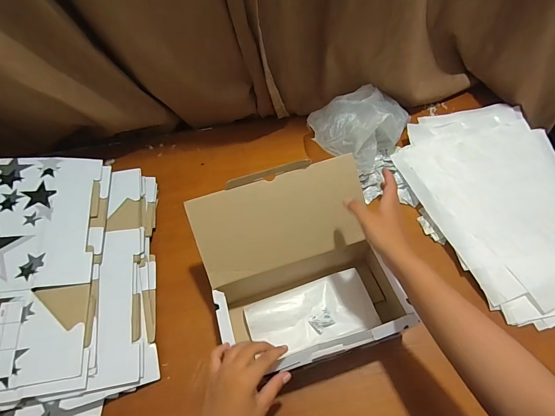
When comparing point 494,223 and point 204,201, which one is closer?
point 204,201

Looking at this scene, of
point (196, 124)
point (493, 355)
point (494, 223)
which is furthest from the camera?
point (196, 124)

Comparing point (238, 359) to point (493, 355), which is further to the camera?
point (238, 359)

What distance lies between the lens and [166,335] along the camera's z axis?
0.552m

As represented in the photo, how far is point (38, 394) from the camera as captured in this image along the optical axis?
460 millimetres

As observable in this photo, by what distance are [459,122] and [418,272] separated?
493mm

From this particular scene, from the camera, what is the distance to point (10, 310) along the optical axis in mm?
489

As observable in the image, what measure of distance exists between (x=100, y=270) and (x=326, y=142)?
494mm

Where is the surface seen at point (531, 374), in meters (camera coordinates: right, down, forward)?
(0.238, 0.157, 0.293)

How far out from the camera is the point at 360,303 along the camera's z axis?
0.538 meters

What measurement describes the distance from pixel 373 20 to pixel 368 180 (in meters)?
0.301

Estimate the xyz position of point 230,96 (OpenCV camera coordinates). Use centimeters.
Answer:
(-11.0, -25.8, 72.6)

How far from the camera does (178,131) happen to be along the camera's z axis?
32.03 inches

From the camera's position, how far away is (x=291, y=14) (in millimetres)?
565

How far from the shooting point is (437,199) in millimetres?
619

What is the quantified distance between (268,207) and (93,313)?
0.347m

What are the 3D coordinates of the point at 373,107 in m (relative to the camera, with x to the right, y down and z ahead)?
(0.188, -0.197, 0.614)

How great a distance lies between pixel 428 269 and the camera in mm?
365

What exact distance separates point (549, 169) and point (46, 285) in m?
0.946

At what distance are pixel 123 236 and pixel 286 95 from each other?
1.530 feet

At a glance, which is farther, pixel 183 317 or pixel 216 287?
pixel 183 317

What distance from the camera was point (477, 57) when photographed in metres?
0.697

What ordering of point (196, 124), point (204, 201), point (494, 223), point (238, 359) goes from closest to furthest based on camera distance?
point (238, 359), point (204, 201), point (494, 223), point (196, 124)
